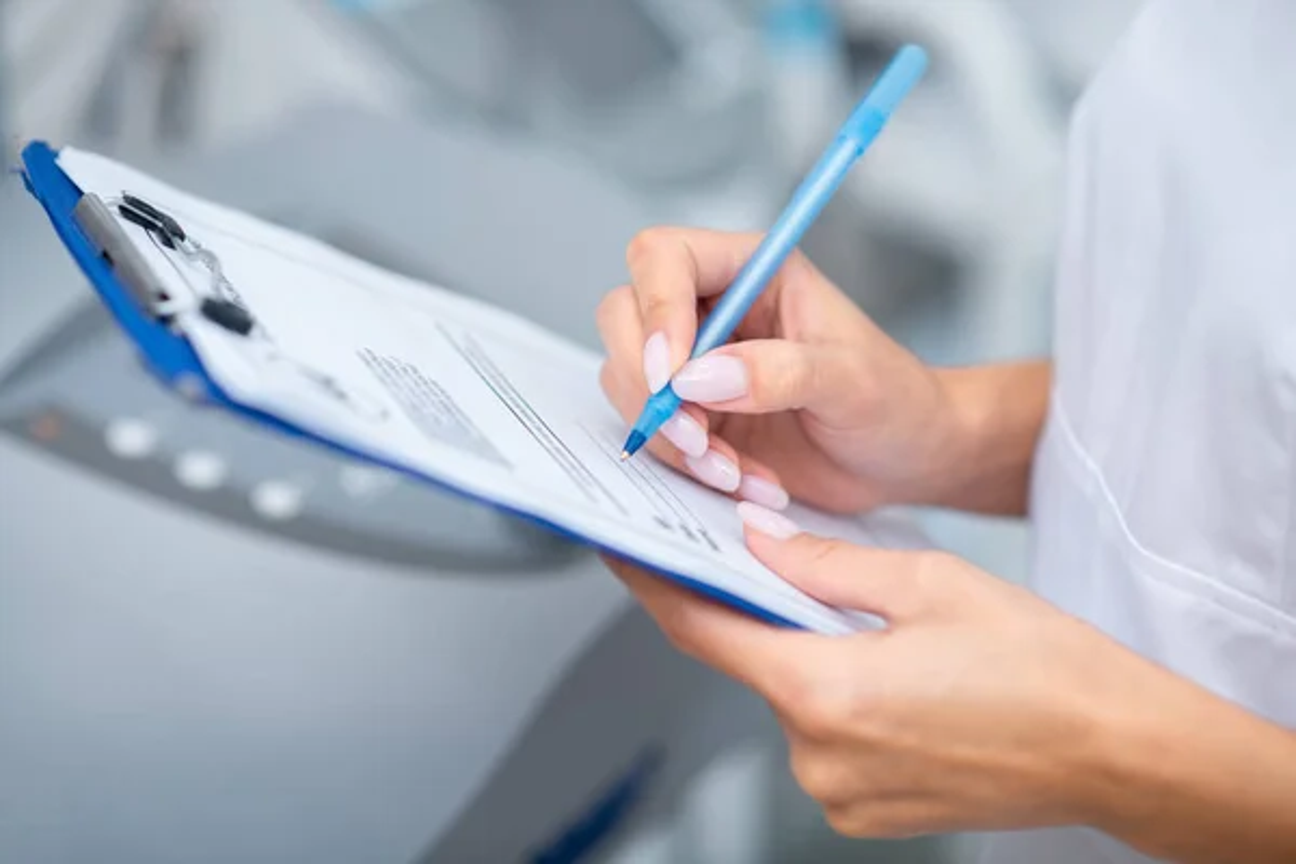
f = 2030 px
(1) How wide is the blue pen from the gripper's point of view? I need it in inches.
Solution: 0.4 inches
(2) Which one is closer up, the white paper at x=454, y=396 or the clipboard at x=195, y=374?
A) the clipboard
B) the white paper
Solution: A
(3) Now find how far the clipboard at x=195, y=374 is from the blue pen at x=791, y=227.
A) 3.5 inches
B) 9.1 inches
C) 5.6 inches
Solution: B
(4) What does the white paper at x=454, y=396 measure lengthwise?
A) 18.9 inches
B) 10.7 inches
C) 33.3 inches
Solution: B
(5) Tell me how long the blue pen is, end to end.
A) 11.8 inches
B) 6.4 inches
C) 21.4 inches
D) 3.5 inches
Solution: B
